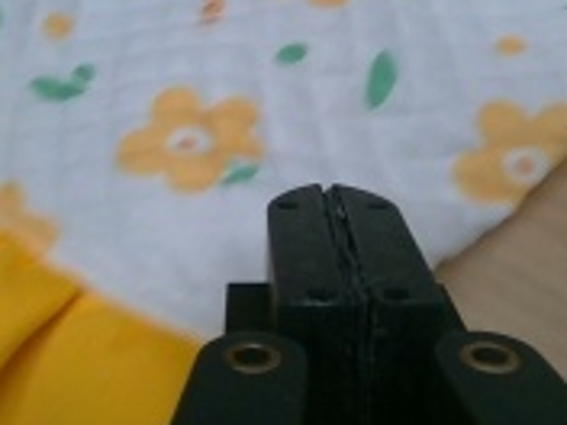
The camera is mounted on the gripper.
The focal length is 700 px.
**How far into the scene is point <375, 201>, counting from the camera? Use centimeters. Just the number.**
11

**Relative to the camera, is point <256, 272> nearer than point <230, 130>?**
yes

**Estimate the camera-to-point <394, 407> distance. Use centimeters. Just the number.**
8

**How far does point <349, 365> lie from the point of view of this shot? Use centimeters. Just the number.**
8

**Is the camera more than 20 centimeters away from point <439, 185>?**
no

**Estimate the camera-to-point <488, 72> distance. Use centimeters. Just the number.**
16

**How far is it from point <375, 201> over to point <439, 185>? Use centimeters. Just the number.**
4

